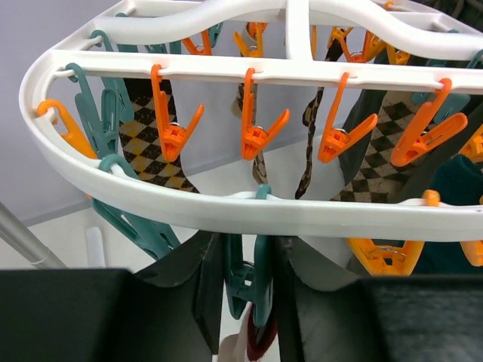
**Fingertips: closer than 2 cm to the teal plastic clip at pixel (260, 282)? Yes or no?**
No.

